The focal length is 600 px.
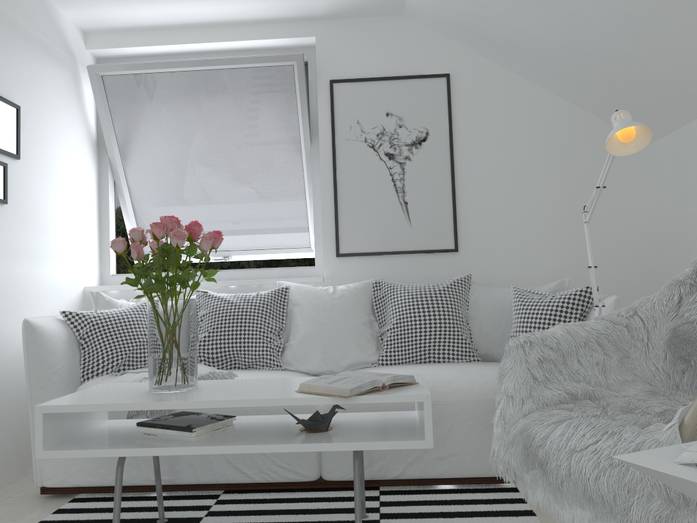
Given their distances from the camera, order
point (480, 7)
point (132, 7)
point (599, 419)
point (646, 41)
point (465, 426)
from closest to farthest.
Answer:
point (599, 419) < point (465, 426) < point (646, 41) < point (480, 7) < point (132, 7)

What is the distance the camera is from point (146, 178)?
3934 millimetres

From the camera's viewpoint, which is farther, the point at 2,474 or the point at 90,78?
the point at 90,78

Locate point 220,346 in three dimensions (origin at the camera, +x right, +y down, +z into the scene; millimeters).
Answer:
(-645, 428, 3048)

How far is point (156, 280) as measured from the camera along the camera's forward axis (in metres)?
2.08

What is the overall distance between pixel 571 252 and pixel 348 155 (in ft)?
4.69

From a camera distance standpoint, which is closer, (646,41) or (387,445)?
(387,445)

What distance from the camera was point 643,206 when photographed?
3529 millimetres

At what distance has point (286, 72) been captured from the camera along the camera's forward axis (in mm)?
3610

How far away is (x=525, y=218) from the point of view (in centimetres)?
356

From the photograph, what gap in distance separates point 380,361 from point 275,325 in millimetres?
581

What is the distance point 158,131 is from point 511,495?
9.51ft

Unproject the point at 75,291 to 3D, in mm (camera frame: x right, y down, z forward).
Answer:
(-1575, 171, 3478)

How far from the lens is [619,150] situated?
6.42 ft

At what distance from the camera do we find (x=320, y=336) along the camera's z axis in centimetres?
300

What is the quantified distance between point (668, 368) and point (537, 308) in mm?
938

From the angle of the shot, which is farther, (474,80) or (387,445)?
(474,80)

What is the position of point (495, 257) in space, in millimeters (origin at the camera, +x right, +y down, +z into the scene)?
(868, -22, 3556)

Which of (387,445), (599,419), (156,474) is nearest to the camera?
(599,419)

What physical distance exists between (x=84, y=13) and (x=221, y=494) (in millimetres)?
2769

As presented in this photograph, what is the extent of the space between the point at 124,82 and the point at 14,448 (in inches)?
84.2

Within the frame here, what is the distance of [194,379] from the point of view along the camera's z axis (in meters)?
2.05

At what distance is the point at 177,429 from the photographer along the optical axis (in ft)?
6.28
